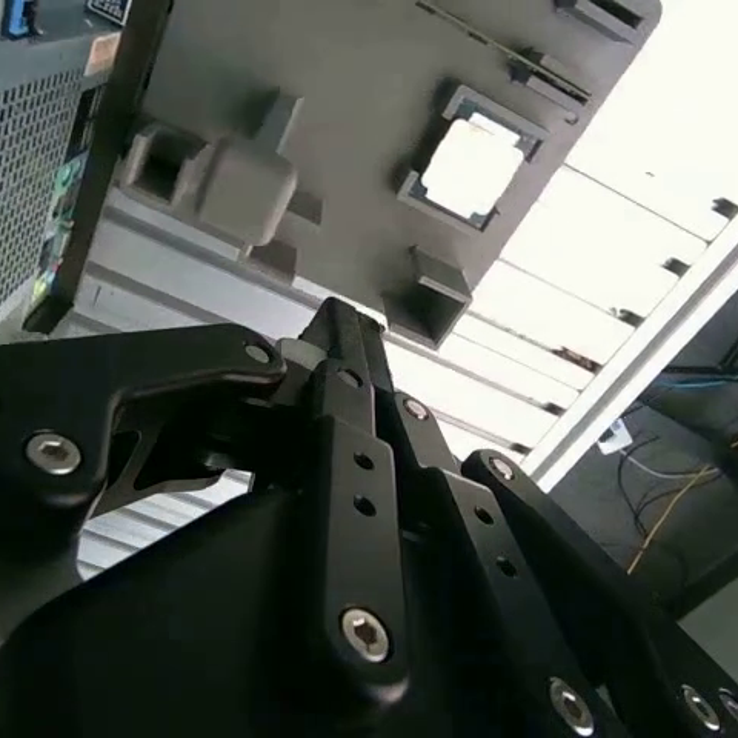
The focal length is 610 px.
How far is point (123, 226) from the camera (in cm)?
36.5
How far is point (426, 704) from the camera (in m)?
0.066
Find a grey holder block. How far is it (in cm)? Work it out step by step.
Pixel: (425, 311)
Endpoints: (405, 338), (448, 263)
Span in the image = √((448 − 405)² + (338 − 263)²) = 86 px
Actual span ≈ 5.1 cm
Depth = focal length × actual span / span in the image = 610 × 5.1 / 86 = 36.2 cm
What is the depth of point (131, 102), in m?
0.316
